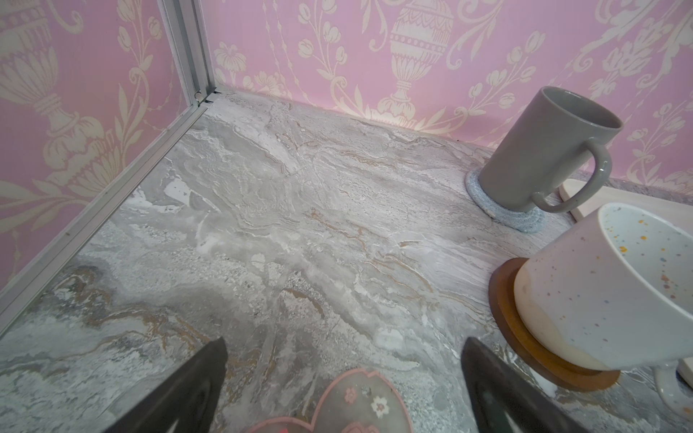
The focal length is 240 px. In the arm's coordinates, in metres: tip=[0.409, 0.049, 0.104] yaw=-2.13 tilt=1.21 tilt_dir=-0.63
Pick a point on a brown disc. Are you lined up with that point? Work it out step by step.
Brown disc: at (576, 377)
Spot straight below the gripper: (315, 393)
Gap right in the picture ≈ 0.200 m
Gap up in the picture ≈ 0.011 m
Picture right, in the arm's axes = (cos(yaw), sin(yaw)) = (cos(-2.13), sin(-2.13)) = (-0.531, -0.848)
Picture up, in the arm's axes = (-sin(yaw), cos(yaw)) = (0.848, -0.531)
Move = gap right × picture right + gap up × picture up = 0.200 × (-0.531, -0.848) + 0.011 × (0.848, -0.531) = (-0.097, -0.175) m
New position = tip + move = (0.409, 0.049) + (-0.097, -0.175) = (0.312, -0.126) m
Length of the move = √((-0.097)² + (-0.175)²) = 0.200 m
Lined up (within 0.02 m)? 0.200 ≥ 0.02, so no
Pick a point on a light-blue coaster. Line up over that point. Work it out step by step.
Light-blue coaster: at (525, 221)
Spot straight below the gripper: (315, 393)
Gap right in the picture ≈ 0.248 m
Gap up in the picture ≈ 0.167 m
Picture right, in the arm's axes = (cos(yaw), sin(yaw)) = (cos(-2.13), sin(-2.13)) = (-0.531, -0.848)
Picture up, in the arm's axes = (-sin(yaw), cos(yaw)) = (0.848, -0.531)
Move = gap right × picture right + gap up × picture up = 0.248 × (-0.531, -0.848) + 0.167 × (0.848, -0.531) = (0.010, -0.299) m
New position = tip + move = (0.409, 0.049) + (0.010, -0.299) = (0.419, -0.250) m
Length of the move = √(0.010² + (-0.299)²) = 0.299 m
Lined up before moving (within 0.02 m)? 0.299 ≥ 0.02, so no
